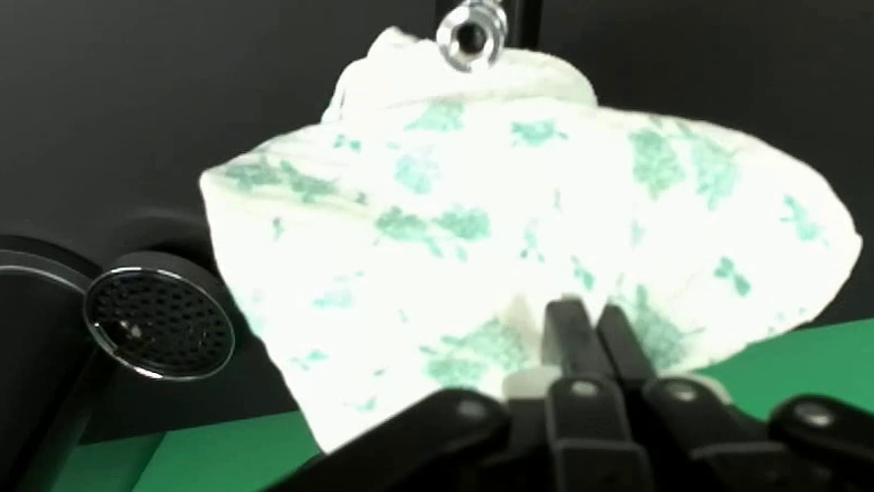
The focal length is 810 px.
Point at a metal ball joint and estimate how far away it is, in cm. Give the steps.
Position in the image: (469, 39)
Opposite edges: (455, 7), (506, 41)
Size in pixels = √((506 − 455)² + (41 − 7)²) = 61 px
Physical size ≈ 1.4 cm
Depth = focal length × physical size / size in pixels = 810 × 1.4 / 61 = 18.6 cm
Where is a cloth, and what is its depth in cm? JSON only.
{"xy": [475, 199], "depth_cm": 17.3}
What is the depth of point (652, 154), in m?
0.167
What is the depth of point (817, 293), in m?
0.167
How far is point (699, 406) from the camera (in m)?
0.124
